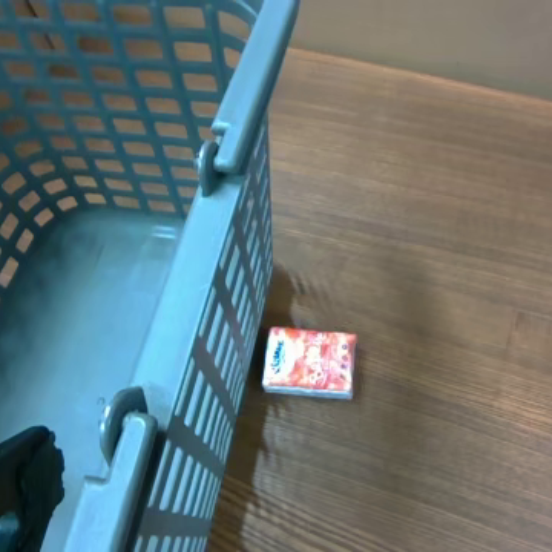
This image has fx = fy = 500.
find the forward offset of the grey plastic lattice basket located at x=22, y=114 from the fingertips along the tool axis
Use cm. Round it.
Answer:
Looks like 34 cm.
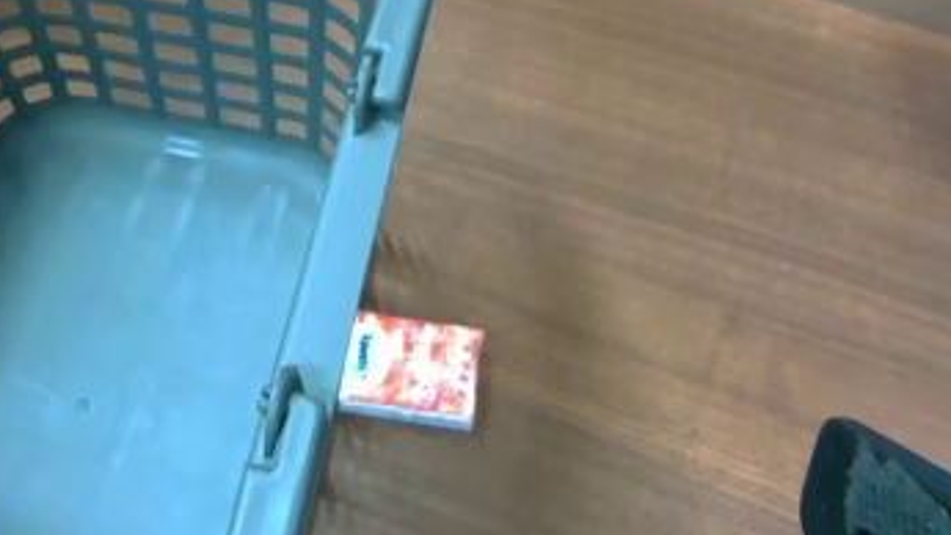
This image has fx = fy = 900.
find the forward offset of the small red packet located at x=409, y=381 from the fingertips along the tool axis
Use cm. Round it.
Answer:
Looks like 30 cm.
